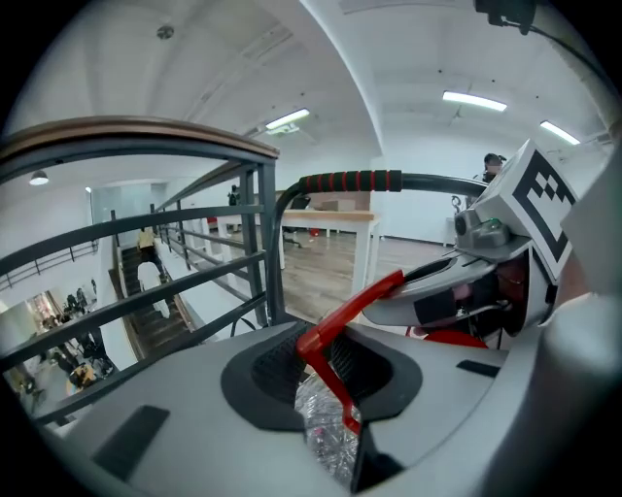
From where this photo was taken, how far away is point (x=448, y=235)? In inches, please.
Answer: Close to 126 in.
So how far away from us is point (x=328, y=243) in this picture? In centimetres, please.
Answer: Maybe 347 cm.
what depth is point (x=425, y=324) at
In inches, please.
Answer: Close to 3 in.
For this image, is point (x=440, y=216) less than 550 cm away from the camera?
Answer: yes
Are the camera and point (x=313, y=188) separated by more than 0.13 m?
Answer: yes
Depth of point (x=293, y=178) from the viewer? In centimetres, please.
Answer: Around 505 cm.
